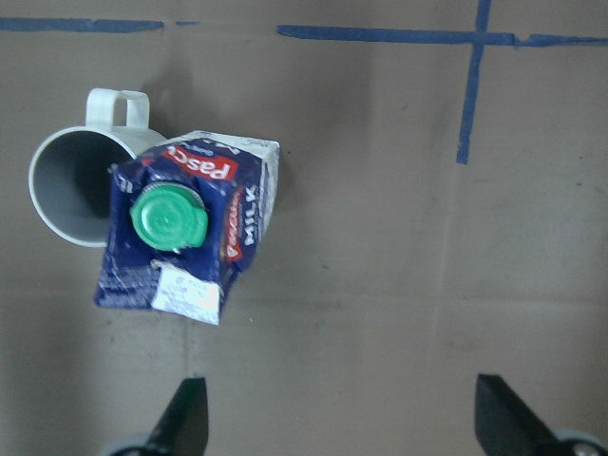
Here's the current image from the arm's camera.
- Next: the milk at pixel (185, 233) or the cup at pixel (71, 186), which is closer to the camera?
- The milk.
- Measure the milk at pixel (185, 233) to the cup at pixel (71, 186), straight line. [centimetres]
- ~17.4 cm.
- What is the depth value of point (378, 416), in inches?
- ~18.4 in.
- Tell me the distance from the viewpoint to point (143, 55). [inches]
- ~14.4 in.
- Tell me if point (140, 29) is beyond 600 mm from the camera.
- No.
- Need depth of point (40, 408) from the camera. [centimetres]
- ~46.4 cm.
